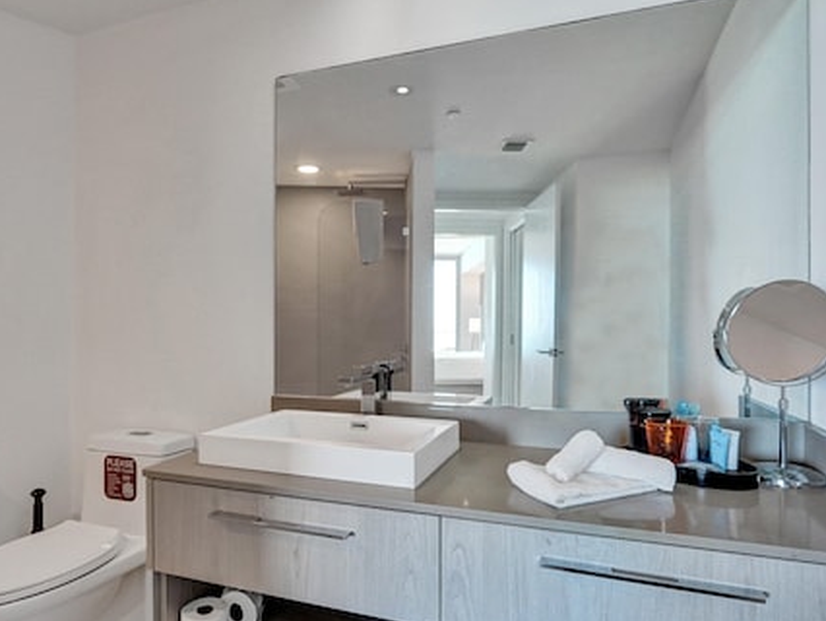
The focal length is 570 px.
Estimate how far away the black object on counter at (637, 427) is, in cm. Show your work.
Edge pixels: (646, 397), (646, 451)
Physical span ≈ 14.5 cm
Apparent span = 451 - 397 = 54 px
Distance from the camera = focal length × physical span / apparent span = 570 × 14.5 / 54 = 153.1 cm
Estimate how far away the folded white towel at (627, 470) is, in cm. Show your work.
Edge pixels: (595, 459), (676, 479)
Physical span ≈ 18.6 cm
Apparent span = √((676 - 595)² + (479 - 459)²) = 83 px
Distance from the camera = focal length × physical span / apparent span = 570 × 18.6 / 83 = 127.7 cm
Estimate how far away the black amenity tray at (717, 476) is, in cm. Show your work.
Edge pixels: (676, 476), (759, 476)
Physical span ≈ 18.5 cm
Apparent span = 759 - 676 = 83 px
Distance from the camera = focal length × physical span / apparent span = 570 × 18.5 / 83 = 127.0 cm
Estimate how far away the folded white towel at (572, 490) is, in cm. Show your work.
Edge pixels: (507, 465), (656, 491)
Physical span ≈ 32.0 cm
Apparent span = √((656 - 507)² + (491 - 465)²) = 151 px
Distance from the camera = focal length × physical span / apparent span = 570 × 32.0 / 151 = 120.8 cm
